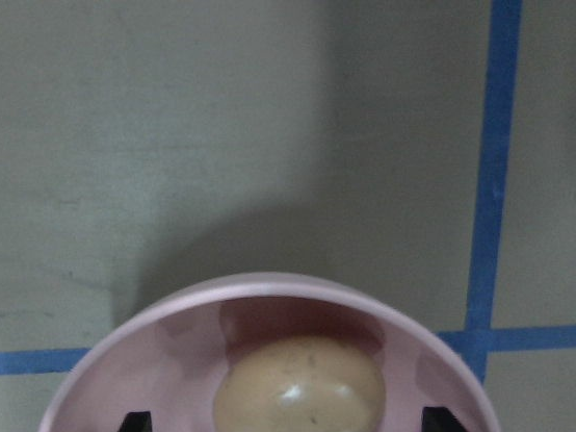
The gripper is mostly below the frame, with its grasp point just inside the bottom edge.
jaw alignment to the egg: right by 0.5 cm / up by 0.8 cm
